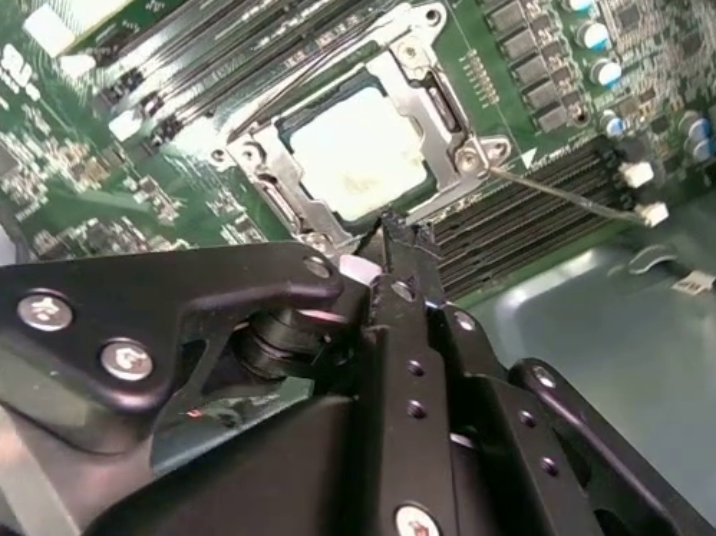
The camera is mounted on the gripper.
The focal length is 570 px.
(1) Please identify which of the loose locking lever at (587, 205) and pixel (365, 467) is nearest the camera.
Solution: Pretty sure it's pixel (365, 467).
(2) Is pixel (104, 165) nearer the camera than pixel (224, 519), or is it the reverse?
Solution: Pixel (224, 519) is the nearer one.
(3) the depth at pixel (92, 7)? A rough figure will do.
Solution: It's roughly 8 inches from the lens.
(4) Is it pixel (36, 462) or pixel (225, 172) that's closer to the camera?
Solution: pixel (36, 462)
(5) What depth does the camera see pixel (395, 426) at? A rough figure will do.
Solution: Around 3 inches.
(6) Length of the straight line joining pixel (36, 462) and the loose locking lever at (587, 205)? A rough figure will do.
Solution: I'd say 9 inches.
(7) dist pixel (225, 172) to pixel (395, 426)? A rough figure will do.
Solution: Estimated: 7 inches.
